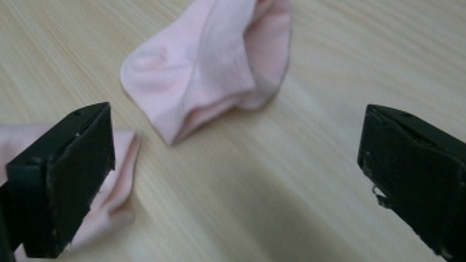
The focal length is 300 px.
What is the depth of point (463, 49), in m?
0.162
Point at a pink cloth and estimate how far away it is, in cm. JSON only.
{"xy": [209, 68], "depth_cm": 15.4}
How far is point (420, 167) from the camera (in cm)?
7.0
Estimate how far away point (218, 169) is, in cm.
15.8
